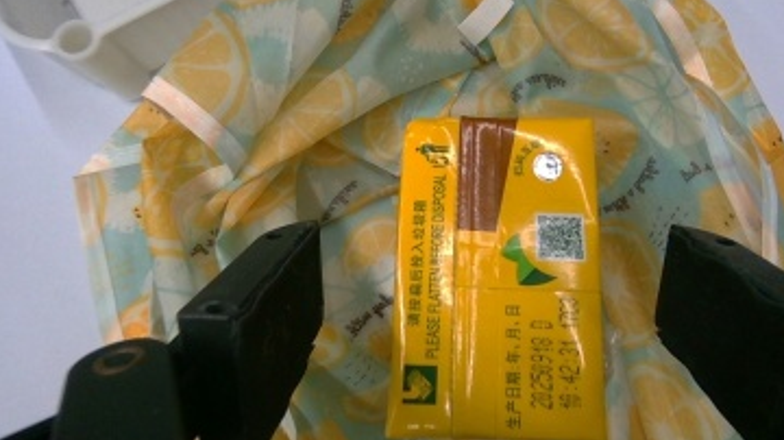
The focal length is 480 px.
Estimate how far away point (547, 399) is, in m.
0.085
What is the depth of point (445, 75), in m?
0.189
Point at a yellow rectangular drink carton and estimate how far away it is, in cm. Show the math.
Location: (495, 279)
Edges: (496, 118), (496, 438)
Apparent size = 438 − 118 = 320 px
Actual size ≈ 6.2 cm
Depth = focal length × actual size ÷ apparent size = 480 × 6.2 ÷ 320 = 9.3 cm
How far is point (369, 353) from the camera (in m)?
0.168
